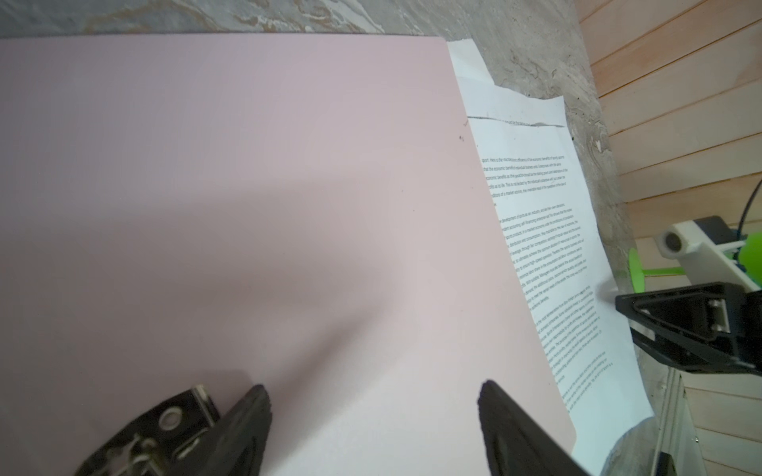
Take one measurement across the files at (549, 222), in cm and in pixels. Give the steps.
Real span ≈ 35.4 cm
Edges: (510, 89), (615, 445)
Span in the image = √((615 − 510)² + (445 − 89)²) = 371 px
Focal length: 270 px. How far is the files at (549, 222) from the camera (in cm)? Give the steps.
Depth = focal length × real span ÷ span in the image = 270 × 35.4 ÷ 371 = 25.8 cm
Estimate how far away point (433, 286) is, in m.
0.15
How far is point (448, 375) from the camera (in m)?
0.15
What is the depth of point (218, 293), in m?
0.09
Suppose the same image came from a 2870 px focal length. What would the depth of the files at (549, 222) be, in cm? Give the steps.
Depth = focal length × real span ÷ span in the image = 2870 × 35.4 ÷ 371 = 273.8 cm
